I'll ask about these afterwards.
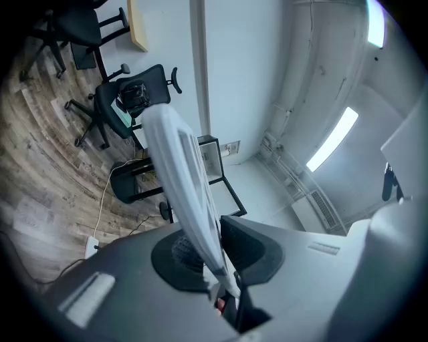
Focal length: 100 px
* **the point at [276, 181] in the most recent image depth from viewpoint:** 260 centimeters
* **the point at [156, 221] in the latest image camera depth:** 157 centimeters
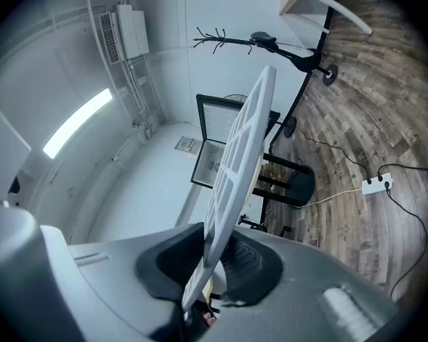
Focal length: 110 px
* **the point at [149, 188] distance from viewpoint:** 183 centimeters
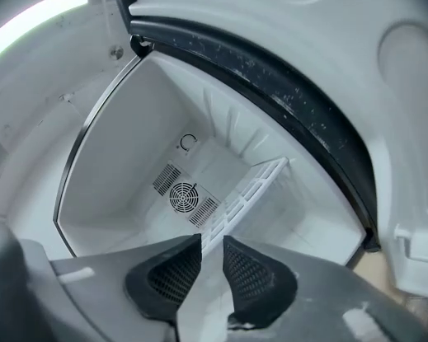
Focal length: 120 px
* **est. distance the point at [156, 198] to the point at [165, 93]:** 27 centimeters
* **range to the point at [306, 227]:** 22 centimeters
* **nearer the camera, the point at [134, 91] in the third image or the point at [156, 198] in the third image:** the point at [134, 91] in the third image
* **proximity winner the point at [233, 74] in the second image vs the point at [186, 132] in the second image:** the point at [233, 74] in the second image
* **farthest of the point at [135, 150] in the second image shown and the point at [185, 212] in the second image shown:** the point at [135, 150] in the second image shown
